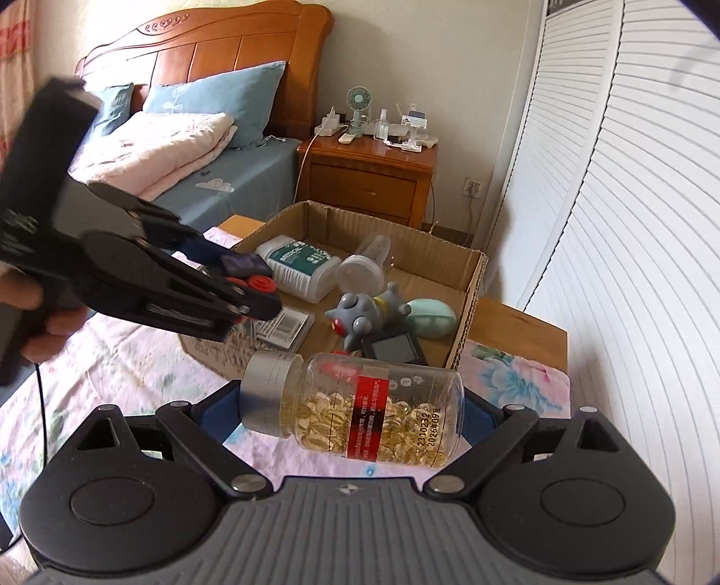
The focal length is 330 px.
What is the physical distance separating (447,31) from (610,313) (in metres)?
1.249

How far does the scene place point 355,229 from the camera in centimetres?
43.6

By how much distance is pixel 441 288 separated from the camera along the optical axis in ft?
1.380

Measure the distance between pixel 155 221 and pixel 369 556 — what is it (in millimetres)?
224

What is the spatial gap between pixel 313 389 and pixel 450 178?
1.487 metres

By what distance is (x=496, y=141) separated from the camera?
1216 millimetres

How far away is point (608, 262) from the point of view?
41.5 centimetres

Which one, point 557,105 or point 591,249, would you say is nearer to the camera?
point 591,249

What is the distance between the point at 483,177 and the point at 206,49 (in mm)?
1402

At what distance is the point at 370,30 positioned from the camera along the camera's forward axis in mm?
1023

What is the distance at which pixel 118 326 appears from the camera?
342 millimetres

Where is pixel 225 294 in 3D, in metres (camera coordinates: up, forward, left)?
(0.007, 0.161, 0.062)

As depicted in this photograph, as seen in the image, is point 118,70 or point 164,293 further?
point 118,70

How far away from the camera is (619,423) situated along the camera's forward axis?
0.306 metres

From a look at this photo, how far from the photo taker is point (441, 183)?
141.2 cm

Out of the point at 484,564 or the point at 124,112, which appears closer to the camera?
the point at 484,564

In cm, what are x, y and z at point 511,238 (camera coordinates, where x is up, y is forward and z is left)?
(25.1, 109.2, -59.0)

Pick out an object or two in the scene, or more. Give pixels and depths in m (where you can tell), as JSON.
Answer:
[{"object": "box", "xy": [476, 269]}, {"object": "bed", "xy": [179, 149], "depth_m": 0.841}, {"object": "grey cap", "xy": [266, 393], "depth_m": 0.117}]
